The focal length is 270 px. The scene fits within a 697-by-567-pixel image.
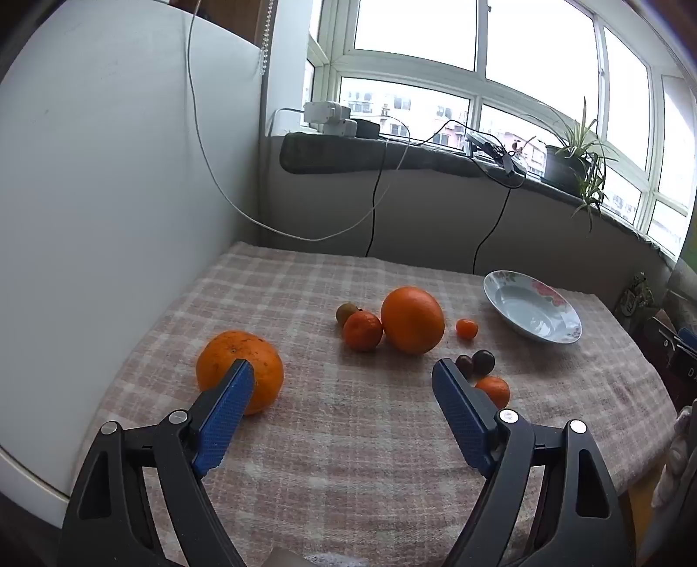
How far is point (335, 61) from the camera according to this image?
89.2cm

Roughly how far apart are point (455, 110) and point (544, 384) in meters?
1.29

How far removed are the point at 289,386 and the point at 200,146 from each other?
0.33 metres

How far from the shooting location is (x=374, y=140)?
0.47 m

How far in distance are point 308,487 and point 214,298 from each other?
257 millimetres

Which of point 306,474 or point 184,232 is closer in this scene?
point 306,474

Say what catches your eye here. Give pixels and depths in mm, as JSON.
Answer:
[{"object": "brownish fruit", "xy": [346, 313], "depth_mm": 298}, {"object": "small mandarin", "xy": [495, 389], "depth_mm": 197}, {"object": "large orange", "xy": [413, 319], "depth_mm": 249}, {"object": "tiny orange fruit", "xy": [467, 328], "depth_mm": 295}]

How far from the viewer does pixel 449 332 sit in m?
0.31

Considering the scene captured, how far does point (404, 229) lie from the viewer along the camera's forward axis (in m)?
0.54

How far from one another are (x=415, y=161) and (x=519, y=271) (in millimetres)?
374

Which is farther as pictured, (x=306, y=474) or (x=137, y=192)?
(x=137, y=192)

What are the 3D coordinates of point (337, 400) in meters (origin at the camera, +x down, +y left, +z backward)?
(0.095, 0.005, -0.219)

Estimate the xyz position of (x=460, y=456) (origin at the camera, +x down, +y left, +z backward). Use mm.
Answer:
(135, -96, -173)

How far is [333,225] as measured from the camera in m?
0.56

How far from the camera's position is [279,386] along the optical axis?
0.20 metres

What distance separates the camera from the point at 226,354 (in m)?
0.18

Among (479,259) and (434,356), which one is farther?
(479,259)

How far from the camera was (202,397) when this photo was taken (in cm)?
7.9
